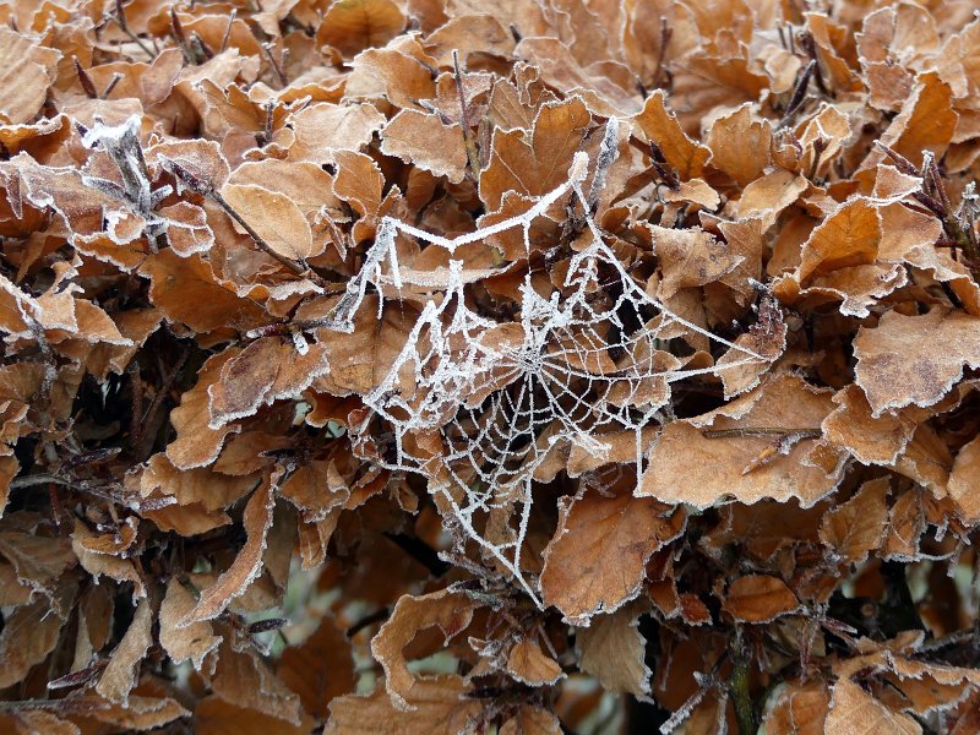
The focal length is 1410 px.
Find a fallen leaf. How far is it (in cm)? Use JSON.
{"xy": [603, 550], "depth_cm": 49.9}
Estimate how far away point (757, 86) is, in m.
0.606
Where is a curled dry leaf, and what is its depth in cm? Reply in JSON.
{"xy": [746, 448], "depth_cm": 48.4}
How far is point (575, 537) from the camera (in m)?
0.503
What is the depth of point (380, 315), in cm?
49.9
